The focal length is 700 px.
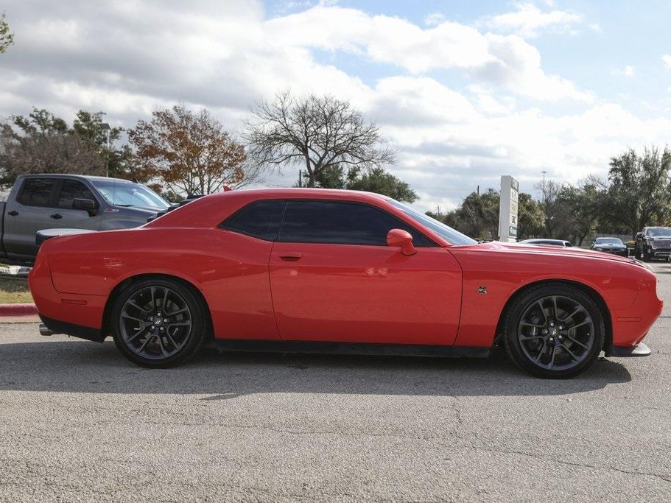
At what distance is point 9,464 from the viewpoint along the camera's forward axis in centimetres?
338

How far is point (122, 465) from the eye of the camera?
11.1 feet

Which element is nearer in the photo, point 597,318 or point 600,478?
point 600,478

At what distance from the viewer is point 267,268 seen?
5413 mm

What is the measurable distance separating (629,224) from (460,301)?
57.0 m

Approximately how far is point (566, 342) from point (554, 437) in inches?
63.1

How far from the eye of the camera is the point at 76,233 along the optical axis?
233 inches

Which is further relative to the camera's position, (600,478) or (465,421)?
(465,421)

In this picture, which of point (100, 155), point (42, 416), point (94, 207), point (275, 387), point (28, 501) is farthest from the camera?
point (100, 155)

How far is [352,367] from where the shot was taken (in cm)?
570

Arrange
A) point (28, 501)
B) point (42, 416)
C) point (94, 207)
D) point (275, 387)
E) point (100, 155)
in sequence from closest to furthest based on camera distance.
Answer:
point (28, 501), point (42, 416), point (275, 387), point (94, 207), point (100, 155)

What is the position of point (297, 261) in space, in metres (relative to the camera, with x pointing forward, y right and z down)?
(5.39, -0.29, 0.07)

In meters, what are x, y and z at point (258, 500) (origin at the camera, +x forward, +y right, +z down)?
(2.98, -0.32, 1.06)

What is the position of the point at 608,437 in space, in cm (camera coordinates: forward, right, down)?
(392, 152, 104)

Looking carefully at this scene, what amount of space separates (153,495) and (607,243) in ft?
118

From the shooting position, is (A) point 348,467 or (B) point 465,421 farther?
(B) point 465,421

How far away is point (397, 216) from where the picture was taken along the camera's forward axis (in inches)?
217

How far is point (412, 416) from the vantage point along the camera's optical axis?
4.30m

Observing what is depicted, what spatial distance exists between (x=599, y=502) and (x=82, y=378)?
374 cm

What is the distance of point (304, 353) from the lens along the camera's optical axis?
20.6ft

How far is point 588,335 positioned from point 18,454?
3.95 metres

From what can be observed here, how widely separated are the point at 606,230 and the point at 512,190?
5064 centimetres

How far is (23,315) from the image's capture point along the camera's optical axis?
27.8 feet
